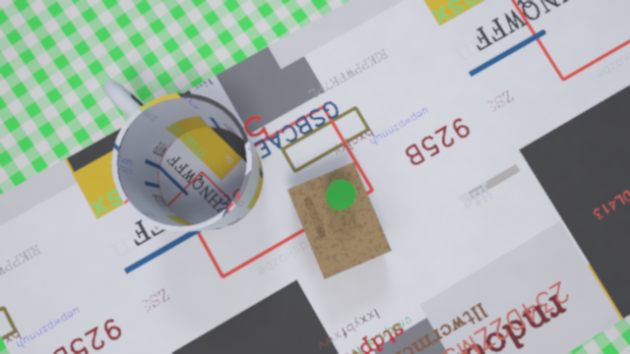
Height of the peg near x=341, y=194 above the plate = 21 mm
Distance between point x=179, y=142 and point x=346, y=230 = 138 mm
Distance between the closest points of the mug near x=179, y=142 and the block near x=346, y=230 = 19 mm
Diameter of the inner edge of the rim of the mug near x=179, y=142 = 73 mm
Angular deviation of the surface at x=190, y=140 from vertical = 90°
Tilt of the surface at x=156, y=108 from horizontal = 89°
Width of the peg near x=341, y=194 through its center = 18 mm
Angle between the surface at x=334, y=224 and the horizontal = 0°
